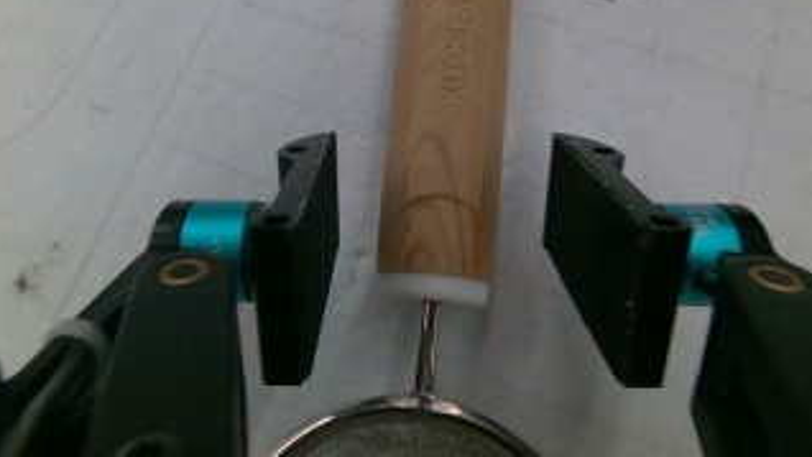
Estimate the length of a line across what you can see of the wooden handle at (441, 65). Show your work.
Real size ~ 2.2 cm
Opposite edges: (397, 61), (506, 71)
Apparent size = sqrt((506 - 397)**2 + (71 - 61)**2) = 109 px
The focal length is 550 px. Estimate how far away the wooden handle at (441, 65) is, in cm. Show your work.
Depth = focal length * real size / apparent size = 550 * 2.2 / 109 = 11.1 cm
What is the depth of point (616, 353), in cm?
7.5
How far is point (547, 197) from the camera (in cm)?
10.7
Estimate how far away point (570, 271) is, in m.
0.09
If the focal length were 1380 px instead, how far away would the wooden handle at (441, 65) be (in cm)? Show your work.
Depth = focal length * real size / apparent size = 1380 * 2.2 / 109 = 27.9 cm
